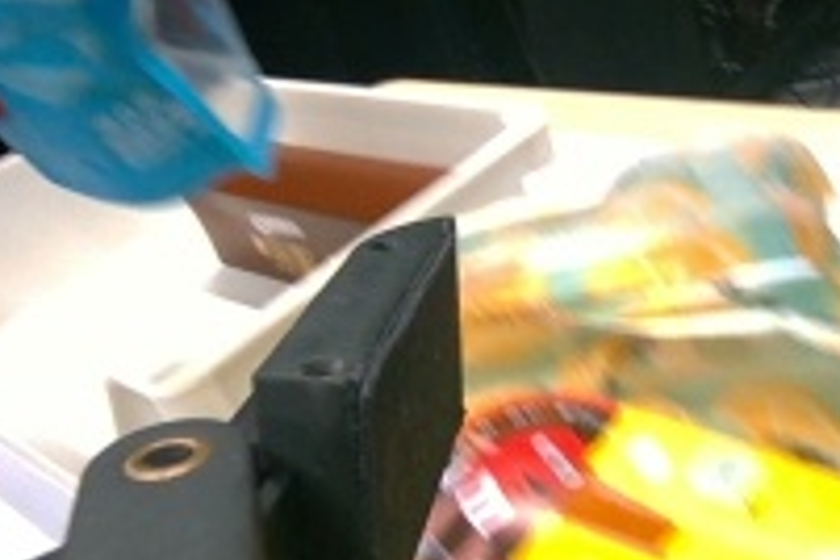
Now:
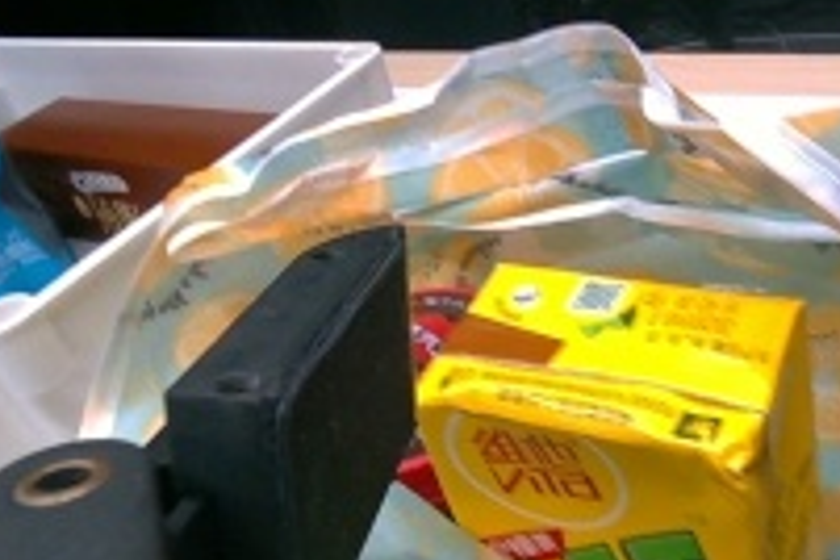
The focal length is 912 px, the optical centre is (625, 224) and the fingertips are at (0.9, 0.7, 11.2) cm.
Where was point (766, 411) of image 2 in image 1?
out of view
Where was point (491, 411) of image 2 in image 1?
out of view
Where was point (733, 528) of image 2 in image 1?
out of view
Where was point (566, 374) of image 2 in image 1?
out of view
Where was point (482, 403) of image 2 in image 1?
out of view
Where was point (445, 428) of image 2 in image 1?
out of view
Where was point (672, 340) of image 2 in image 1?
[801, 543]
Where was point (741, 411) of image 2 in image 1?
out of view
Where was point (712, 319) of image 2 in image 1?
out of view
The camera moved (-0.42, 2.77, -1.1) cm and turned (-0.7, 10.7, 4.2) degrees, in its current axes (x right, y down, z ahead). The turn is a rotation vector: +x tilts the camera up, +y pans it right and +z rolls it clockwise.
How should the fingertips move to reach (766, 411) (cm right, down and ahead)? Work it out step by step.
Match in image 1: out of view, so can't triangulate
Estimated depth ≈ 14.6 cm
Right of the camera = (x - centre x) · depth / focal length = (766 - 625) · 14.6 / 912 = 2.3 cm
Down from the camera = (y - centre y) · depth / focal length = (411 - 224) · 14.6 / 912 = 3.0 cm
From the fingertips = (right, down, depth) - fingertips = (2.3, 3.0, 14.6) - (0.9, 0.7, 11.2) = (1.4, 2.3, 3.4) cm
Is that point where the fingertips would close? no
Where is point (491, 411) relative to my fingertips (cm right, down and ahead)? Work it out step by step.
Match in image 1: out of view, so can't triangulate
Estimated depth ≈ 15.4 cm
Right of the camera = (x - centre x) · depth / focal length = (491 - 625) · 15.4 / 912 = -2.3 cm
Down from the camera = (y - centre y) · depth / focal length = (411 - 224) · 15.4 / 912 = 3.2 cm
From the fingertips = (right, down, depth) - fingertips = (-2.3, 3.2, 15.4) - (0.9, 0.7, 11.2) = (-3.2, 2.5, 4.2) cm
Is that point where the fingertips would close? no
